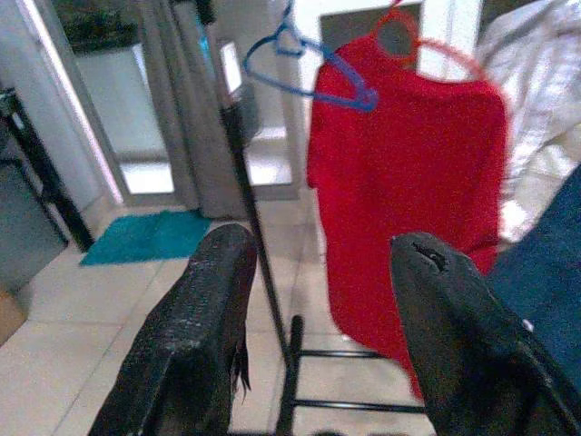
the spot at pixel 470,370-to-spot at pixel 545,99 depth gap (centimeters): 43.6
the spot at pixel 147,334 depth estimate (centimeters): 6.4
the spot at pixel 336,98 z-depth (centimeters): 55.1
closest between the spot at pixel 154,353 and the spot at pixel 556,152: spot at pixel 154,353
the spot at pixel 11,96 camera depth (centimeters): 119.5
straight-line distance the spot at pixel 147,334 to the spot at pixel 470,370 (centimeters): 5.7
